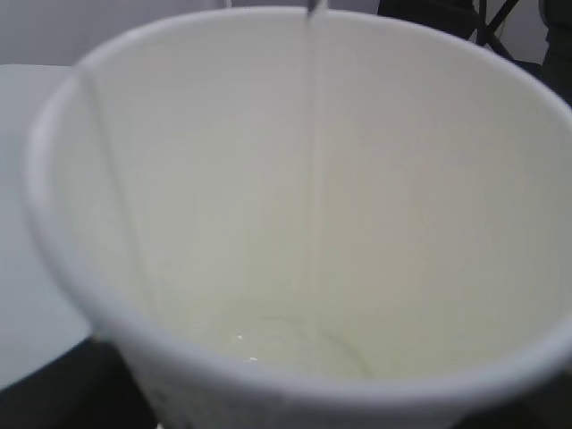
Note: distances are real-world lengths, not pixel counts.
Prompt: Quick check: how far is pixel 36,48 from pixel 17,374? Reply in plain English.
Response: ~550 mm

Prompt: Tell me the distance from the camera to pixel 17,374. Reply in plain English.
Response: It's 226 mm away.

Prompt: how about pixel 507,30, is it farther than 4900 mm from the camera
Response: no

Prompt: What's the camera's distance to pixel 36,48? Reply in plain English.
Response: About 629 mm.

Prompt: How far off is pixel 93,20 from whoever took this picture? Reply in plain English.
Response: Approximately 647 mm.

